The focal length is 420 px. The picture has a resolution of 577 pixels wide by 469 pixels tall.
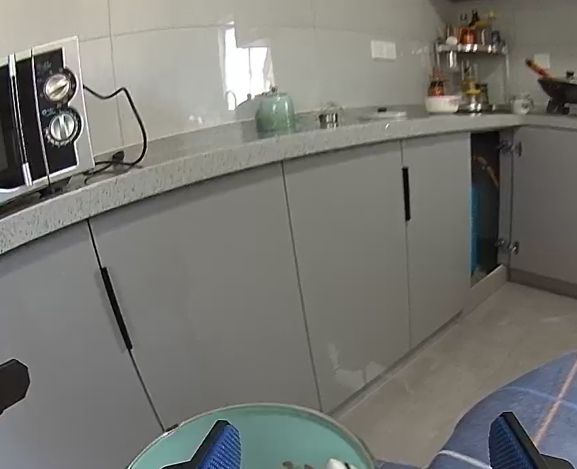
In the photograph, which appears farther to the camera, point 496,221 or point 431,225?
point 496,221

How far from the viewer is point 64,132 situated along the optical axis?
2.164 ft

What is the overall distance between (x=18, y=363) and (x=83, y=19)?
3.973ft

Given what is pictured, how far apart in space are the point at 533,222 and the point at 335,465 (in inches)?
66.83

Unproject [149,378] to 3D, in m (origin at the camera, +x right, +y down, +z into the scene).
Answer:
(-0.259, 0.247, 0.702)

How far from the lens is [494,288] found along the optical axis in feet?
5.52

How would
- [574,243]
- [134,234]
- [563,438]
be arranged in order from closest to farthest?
[563,438] → [134,234] → [574,243]

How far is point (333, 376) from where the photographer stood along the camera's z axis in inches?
40.74

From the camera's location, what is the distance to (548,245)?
1.56m

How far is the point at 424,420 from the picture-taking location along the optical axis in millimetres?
1043

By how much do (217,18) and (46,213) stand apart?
40.30 inches

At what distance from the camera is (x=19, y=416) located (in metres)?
0.54

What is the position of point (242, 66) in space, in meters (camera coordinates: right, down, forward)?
(-0.176, -0.590, 1.384)

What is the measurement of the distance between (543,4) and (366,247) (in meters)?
1.83

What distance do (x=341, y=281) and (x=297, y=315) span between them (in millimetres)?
150

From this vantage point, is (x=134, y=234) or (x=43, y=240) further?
(x=134, y=234)

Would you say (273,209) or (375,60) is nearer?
(273,209)

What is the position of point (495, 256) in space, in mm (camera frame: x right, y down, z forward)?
(950, 78, 1781)

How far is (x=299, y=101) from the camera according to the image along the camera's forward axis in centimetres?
155.8

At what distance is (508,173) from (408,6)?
1.00 m

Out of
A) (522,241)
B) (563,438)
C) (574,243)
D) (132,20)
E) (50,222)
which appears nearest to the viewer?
(563,438)

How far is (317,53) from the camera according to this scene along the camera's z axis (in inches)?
62.08

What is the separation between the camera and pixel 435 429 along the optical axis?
100.0 centimetres
